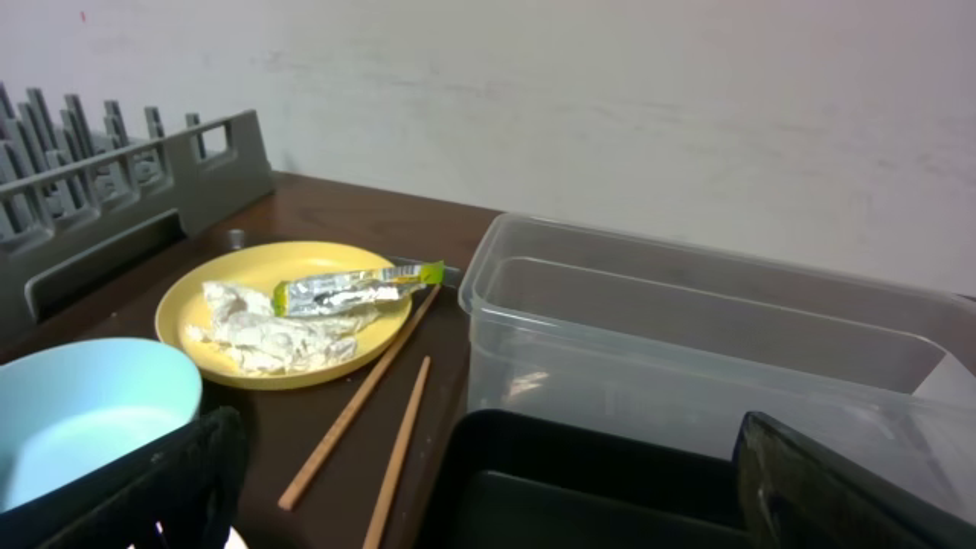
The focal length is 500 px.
Pushing the yellow plate at <260, 266> to the longer chopstick at <321, 455> moves it, in depth from the camera, closer
The longer chopstick at <321, 455> is the target; the vertical direction the yellow plate at <260, 266> needs to travel in the image is down.
Best lateral move for the gripper to line up with the longer chopstick at <321, 455>: left.
Best lateral move for the gripper to line up with the yellow plate at <260, 266>: left.
